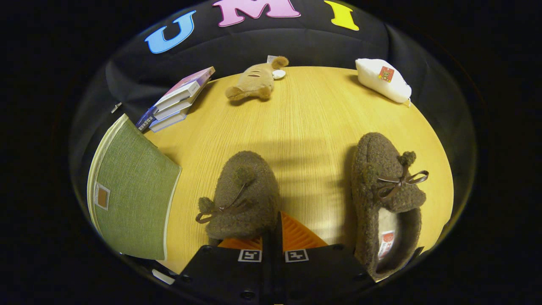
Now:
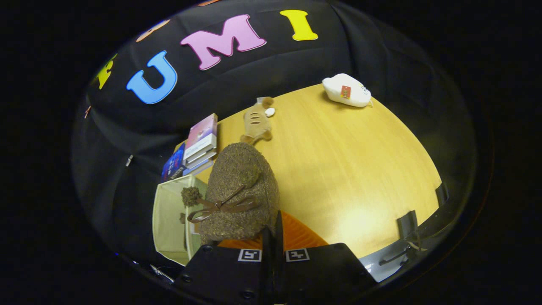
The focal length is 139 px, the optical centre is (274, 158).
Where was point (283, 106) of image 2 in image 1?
[298, 75]
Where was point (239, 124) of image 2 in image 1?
[235, 79]
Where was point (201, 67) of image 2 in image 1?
[221, 23]
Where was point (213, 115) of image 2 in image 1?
[210, 68]
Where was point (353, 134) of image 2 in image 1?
[384, 123]
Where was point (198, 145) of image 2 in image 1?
[175, 92]
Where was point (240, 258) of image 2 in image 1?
on the gripper
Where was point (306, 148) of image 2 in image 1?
[315, 121]
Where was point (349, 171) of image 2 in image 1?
hidden
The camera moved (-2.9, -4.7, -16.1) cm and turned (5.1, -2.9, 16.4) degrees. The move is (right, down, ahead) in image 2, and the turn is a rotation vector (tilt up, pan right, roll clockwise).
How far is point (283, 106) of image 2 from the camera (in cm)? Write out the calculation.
Same point in image 1: (298, 75)
Lens distortion: too large to triangulate
Depth ≈ 60.0 cm
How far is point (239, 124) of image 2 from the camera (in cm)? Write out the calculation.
Same point in image 1: (235, 79)
Lens distortion: too large to triangulate
Depth ≈ 63.1 cm
